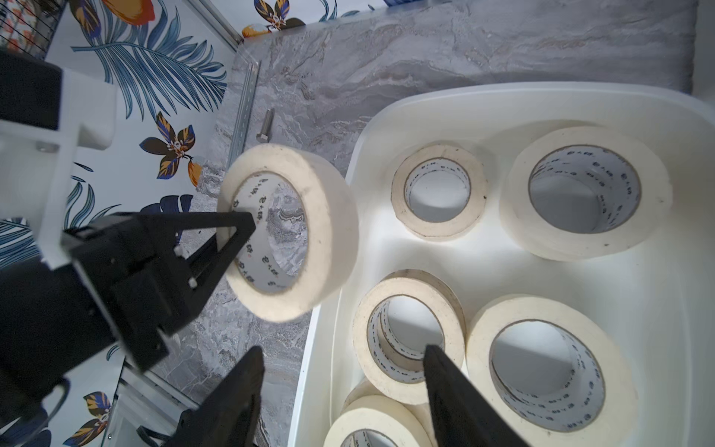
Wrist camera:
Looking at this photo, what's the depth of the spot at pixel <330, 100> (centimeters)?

Roughly 47.0 cm

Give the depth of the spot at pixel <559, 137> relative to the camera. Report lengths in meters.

Roughly 0.256 m

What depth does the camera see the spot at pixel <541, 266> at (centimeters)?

Roughly 29.2 cm

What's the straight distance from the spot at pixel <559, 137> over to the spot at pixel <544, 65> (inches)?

Roughly 6.3 in

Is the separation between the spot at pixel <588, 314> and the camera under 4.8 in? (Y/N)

N

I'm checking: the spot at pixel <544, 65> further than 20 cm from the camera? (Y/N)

Y

